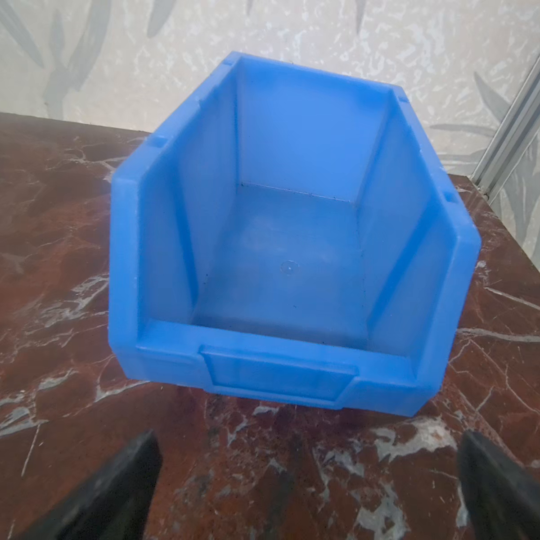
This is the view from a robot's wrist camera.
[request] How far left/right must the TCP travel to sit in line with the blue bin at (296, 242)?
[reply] The lateral shift required before the jaws line up with the blue bin is 0.5 cm to the left.
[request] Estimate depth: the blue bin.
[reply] The blue bin is at a depth of 27.9 cm.
